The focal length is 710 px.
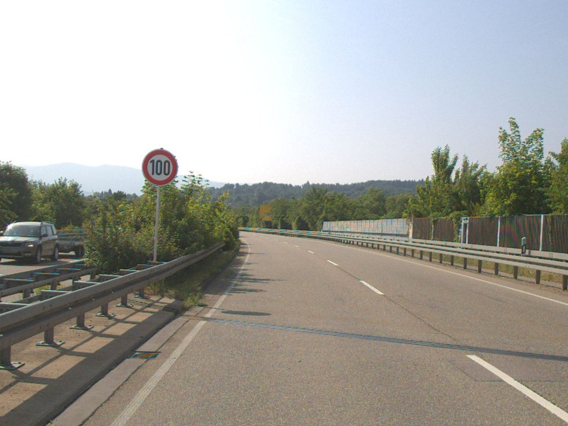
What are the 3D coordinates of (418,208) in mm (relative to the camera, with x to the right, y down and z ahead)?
(9598, -333, 50388)

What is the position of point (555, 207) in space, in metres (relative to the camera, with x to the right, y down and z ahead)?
(10.20, -0.19, 26.34)

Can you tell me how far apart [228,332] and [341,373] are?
11.3 ft

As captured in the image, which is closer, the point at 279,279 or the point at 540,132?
the point at 279,279

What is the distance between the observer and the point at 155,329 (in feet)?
33.9

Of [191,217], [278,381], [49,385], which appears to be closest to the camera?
[49,385]

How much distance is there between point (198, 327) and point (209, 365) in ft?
10.1

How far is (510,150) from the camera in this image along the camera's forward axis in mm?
31505

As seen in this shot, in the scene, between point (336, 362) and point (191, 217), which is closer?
point (336, 362)

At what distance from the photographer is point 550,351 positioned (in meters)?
9.24

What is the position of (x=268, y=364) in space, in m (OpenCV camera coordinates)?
(-0.18, 1.66, 8.12)

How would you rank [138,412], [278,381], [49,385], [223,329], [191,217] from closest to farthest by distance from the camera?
1. [138,412]
2. [49,385]
3. [278,381]
4. [223,329]
5. [191,217]

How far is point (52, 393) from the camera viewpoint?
636cm

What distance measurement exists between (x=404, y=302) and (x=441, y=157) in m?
40.3

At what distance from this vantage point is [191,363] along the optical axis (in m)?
8.13

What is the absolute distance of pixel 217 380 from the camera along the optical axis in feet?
23.9

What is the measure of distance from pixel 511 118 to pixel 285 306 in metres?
21.8

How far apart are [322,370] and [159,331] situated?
3.52 metres

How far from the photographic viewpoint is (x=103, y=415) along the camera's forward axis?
586 centimetres

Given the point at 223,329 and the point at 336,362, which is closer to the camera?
the point at 336,362

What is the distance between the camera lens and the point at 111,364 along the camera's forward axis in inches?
301

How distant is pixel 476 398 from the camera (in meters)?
6.46

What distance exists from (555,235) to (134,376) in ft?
72.7
